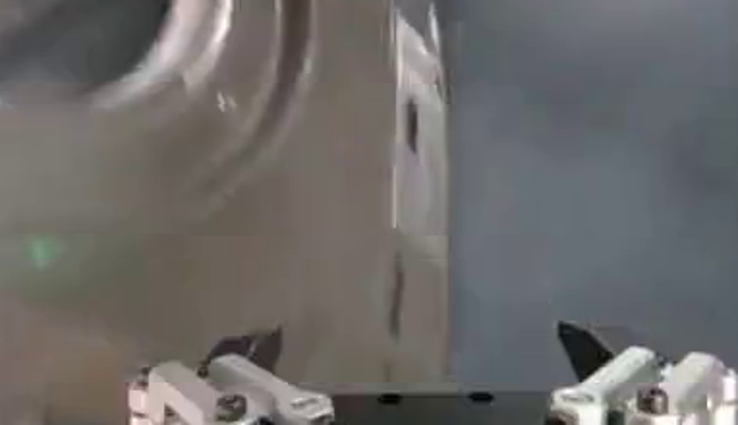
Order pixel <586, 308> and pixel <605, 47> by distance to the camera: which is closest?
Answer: Pixel <586, 308>.
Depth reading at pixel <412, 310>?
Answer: 65.6 centimeters.
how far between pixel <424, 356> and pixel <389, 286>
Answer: 8.8 centimeters.
